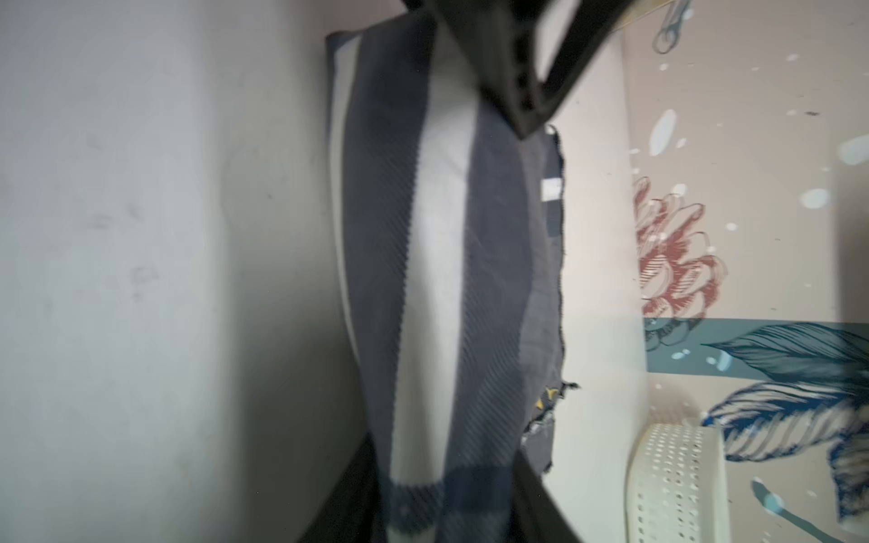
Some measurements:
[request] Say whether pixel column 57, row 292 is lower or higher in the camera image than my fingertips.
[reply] In the camera image, pixel column 57, row 292 appears higher than the fingertips.
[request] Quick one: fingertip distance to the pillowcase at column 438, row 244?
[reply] About 62 mm from the pillowcase at column 438, row 244.
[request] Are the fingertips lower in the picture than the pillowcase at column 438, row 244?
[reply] Yes.
